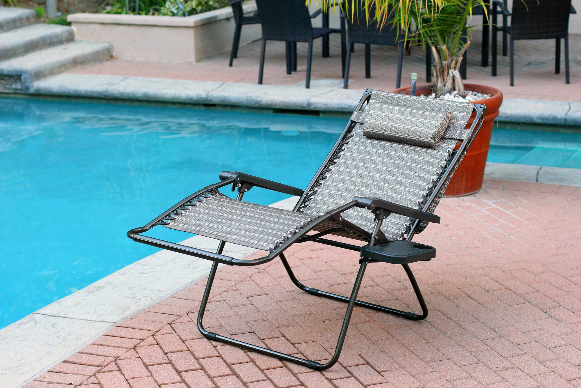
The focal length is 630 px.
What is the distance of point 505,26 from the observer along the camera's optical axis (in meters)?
7.63

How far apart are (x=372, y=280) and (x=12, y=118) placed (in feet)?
18.8

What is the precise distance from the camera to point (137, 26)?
920 cm

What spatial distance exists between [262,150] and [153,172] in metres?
1.15

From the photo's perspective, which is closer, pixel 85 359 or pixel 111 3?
pixel 85 359

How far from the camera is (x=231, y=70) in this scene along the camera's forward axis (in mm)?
8344

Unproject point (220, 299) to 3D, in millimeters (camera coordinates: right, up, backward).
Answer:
(-353, -534, -3186)

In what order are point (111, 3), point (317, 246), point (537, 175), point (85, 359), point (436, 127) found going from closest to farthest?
point (85, 359), point (436, 127), point (317, 246), point (537, 175), point (111, 3)

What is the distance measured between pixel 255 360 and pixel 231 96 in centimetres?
484

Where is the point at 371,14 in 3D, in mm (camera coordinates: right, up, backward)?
(898, 1973, -6953)

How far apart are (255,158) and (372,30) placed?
2.10 metres

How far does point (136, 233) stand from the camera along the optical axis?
102 inches

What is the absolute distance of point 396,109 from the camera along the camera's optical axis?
10.9 ft

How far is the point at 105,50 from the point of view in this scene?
364 inches

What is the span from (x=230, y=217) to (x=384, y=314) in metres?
0.97

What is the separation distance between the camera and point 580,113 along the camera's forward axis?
5977mm

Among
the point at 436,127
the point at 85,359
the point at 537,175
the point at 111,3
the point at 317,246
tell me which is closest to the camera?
the point at 85,359

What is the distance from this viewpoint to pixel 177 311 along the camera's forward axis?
3064mm

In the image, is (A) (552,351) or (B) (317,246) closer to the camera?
(A) (552,351)

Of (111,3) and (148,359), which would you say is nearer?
(148,359)

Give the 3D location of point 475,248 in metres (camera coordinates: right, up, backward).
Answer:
(1.09, -0.32, -3.72)

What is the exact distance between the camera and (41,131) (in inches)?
277

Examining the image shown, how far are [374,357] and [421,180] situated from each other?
93cm
